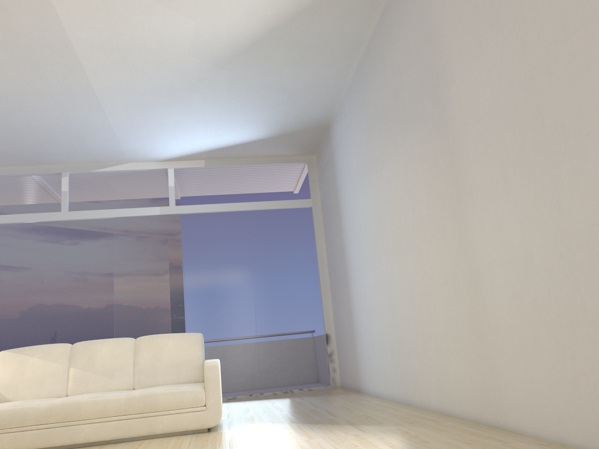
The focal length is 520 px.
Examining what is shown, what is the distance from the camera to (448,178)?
3.66 m

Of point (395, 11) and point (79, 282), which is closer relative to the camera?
point (395, 11)

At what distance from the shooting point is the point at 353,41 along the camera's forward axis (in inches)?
209

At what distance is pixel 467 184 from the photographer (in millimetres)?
3401

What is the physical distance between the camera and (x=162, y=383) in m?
4.76

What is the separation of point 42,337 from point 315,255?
7361 millimetres

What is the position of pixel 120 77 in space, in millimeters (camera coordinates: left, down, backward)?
(1915, -1572, -5541)

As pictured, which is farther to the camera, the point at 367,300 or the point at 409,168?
the point at 367,300

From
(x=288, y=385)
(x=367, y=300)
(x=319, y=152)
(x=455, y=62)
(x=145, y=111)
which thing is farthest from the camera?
(x=319, y=152)

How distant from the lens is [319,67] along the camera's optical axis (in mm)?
5731

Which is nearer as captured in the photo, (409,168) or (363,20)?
(409,168)

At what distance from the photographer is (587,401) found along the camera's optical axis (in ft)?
7.83

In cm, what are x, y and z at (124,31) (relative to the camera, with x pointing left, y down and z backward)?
(162, -178, -480)

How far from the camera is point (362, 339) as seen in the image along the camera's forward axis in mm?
6179

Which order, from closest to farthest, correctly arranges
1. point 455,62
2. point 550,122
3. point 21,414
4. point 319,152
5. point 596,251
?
point 596,251
point 550,122
point 455,62
point 21,414
point 319,152

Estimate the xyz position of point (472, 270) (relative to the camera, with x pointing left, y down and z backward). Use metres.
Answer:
(-1.13, 0.30, -3.39)

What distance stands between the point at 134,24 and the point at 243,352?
4.64 m

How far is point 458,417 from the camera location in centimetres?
373

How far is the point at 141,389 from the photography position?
14.4ft

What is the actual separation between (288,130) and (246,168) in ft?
4.48

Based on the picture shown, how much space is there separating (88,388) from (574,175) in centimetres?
425

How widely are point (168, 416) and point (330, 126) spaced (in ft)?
14.4

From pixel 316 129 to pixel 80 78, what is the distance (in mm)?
3167
